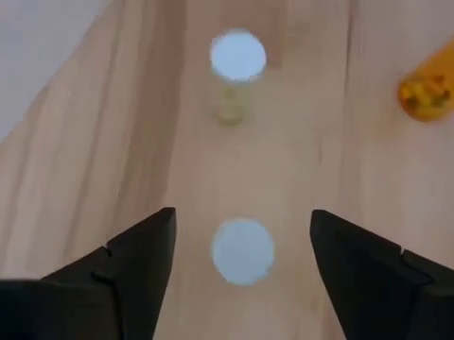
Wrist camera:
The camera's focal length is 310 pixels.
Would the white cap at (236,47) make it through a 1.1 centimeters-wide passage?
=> No.
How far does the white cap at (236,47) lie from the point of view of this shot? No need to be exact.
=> About 14 centimeters.
